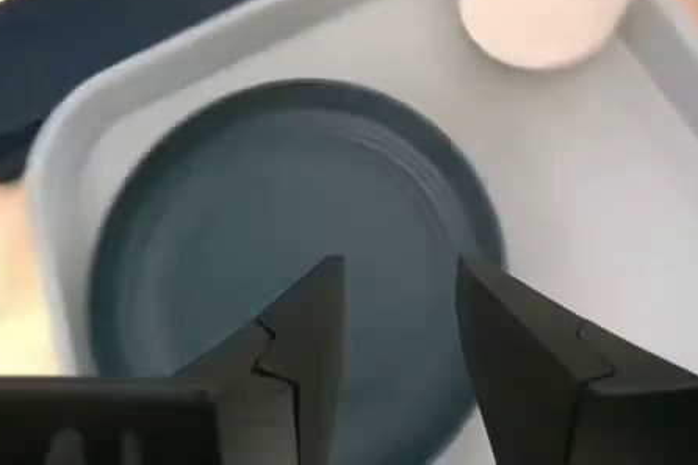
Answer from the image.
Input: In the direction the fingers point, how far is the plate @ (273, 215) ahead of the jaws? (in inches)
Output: 5.7 inches.
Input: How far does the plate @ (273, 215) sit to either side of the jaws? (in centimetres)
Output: 5.2 centimetres left.
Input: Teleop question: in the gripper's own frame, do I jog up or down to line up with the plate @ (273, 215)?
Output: Down.
